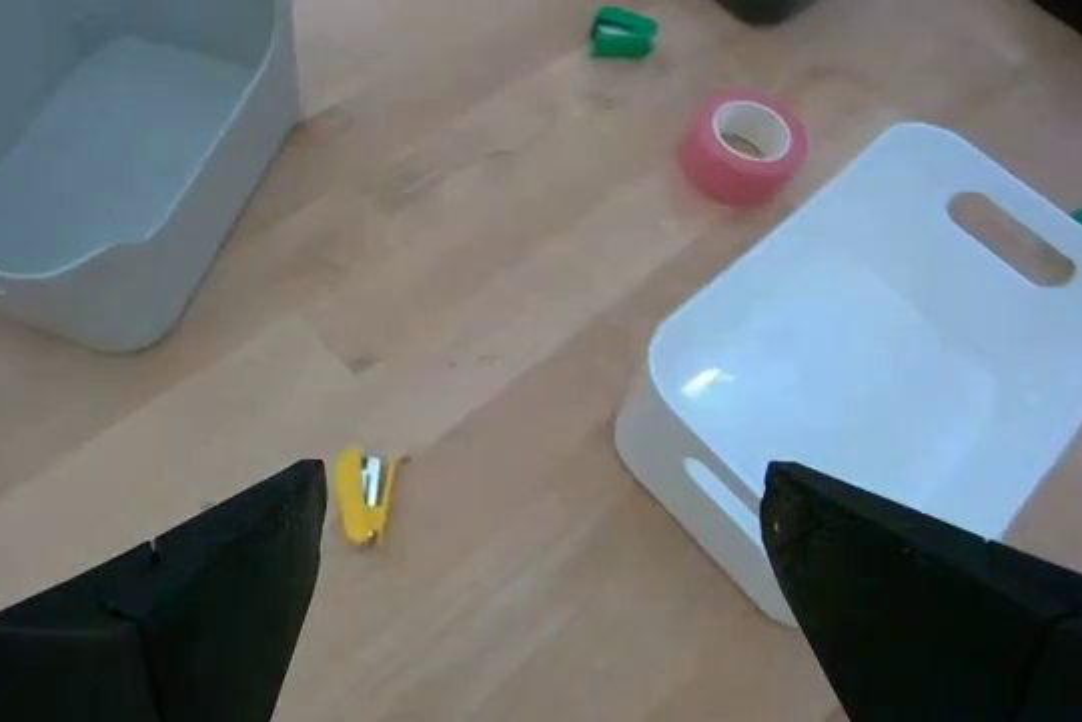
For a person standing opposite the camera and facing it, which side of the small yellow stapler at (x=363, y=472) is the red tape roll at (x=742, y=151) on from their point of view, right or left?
left
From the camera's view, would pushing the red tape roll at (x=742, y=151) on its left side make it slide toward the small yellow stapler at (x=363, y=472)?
no
